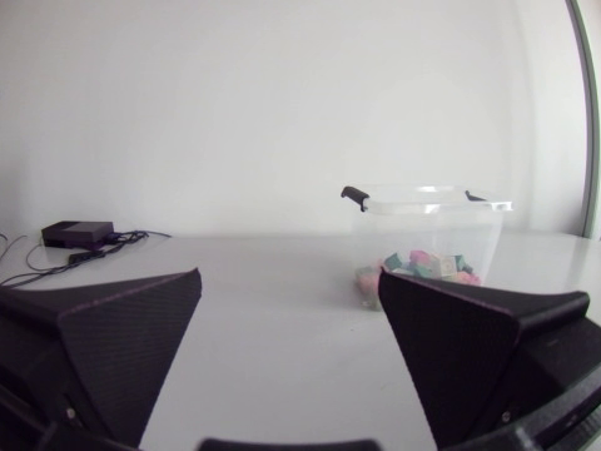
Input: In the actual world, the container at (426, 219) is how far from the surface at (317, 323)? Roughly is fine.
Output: 0.22 metres
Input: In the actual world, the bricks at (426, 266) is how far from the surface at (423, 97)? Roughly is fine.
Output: 0.58 metres
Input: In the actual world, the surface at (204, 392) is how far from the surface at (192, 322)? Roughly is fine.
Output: 0.15 metres
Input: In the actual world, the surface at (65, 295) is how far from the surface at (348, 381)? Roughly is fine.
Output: 0.31 metres
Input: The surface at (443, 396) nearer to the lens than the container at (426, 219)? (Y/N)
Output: Y
